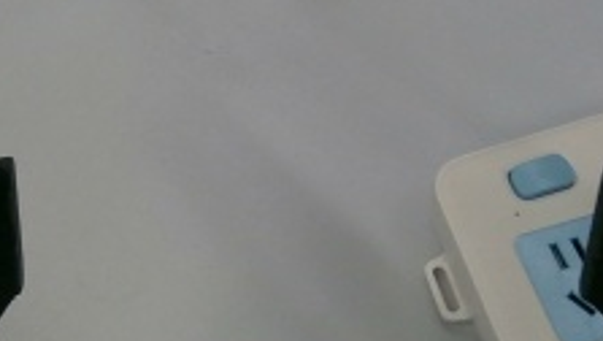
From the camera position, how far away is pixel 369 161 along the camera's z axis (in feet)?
0.772

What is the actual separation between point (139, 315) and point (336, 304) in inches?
2.92

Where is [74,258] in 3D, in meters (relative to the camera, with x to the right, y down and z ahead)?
(-0.093, 0.036, 0.235)

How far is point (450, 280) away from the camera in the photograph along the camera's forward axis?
20.7cm

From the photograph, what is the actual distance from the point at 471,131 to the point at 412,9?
67 mm

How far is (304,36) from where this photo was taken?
10.56 inches

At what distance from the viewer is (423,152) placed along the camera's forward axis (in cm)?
23.4

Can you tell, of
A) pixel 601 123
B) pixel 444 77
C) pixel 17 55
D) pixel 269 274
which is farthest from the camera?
pixel 17 55

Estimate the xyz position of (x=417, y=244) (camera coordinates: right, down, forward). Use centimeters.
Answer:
(4.1, 2.6, 21.8)

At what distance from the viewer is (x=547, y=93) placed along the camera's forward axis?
23.8 cm

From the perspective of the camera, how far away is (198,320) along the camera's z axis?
0.712ft

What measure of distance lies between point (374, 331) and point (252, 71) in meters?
0.123

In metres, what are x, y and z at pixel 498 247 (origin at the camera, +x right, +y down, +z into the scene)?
(0.059, 0.023, 0.185)

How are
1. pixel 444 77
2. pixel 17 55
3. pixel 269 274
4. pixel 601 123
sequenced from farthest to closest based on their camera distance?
pixel 17 55, pixel 444 77, pixel 269 274, pixel 601 123

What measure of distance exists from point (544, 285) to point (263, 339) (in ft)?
0.305

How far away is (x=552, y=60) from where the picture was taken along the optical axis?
245 millimetres

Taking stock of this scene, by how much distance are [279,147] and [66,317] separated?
108 mm

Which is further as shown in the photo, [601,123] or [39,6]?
[39,6]

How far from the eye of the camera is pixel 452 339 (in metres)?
0.202

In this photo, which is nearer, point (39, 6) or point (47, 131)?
point (47, 131)

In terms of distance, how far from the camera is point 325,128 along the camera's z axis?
24.5cm

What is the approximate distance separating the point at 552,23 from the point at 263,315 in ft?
0.552

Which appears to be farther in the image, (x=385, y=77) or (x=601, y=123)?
(x=385, y=77)
